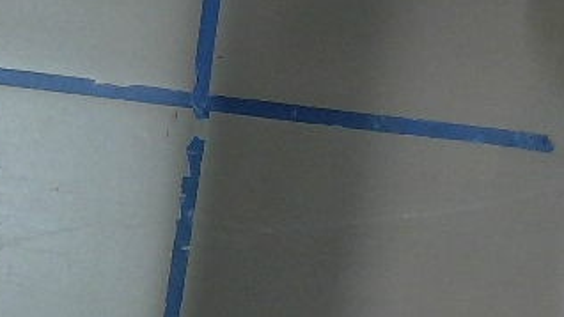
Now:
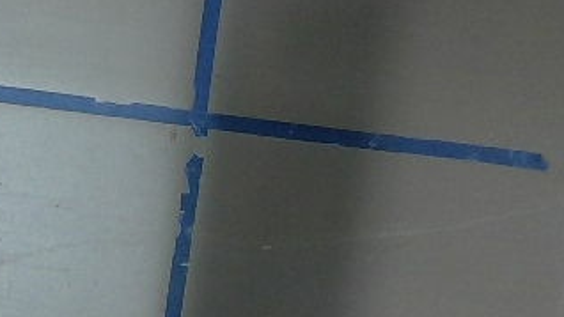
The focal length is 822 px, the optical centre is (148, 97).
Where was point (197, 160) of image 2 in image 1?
[199, 142]
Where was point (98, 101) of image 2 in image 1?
[98, 83]
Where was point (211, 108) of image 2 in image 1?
[213, 90]
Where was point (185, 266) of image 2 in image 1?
[186, 250]
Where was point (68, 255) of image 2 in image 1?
[68, 239]
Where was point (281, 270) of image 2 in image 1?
[283, 253]
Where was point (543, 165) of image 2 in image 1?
[549, 147]
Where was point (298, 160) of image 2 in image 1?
[301, 142]
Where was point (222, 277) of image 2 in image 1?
[224, 260]
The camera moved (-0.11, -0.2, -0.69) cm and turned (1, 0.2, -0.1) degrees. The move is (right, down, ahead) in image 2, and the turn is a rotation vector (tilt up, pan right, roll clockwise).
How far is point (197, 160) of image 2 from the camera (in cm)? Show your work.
Same point in image 1: (199, 142)
Lens distortion: small
Corrected for the turn = (199, 142) rotated by (-1, -0.2, 0.1) degrees = (196, 156)
Parallax in y = 156 - 160 = -4 px, too small to triangulate
Depth by eye: about 49.6 cm
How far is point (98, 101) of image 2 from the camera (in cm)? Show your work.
Same point in image 1: (98, 83)
Lens distortion: small
Corrected for the turn = (98, 83) rotated by (-1, -0.2, 0.1) degrees = (95, 97)
Parallax in y = 97 - 101 = -4 px, too small to triangulate
Depth by eye: about 49.1 cm
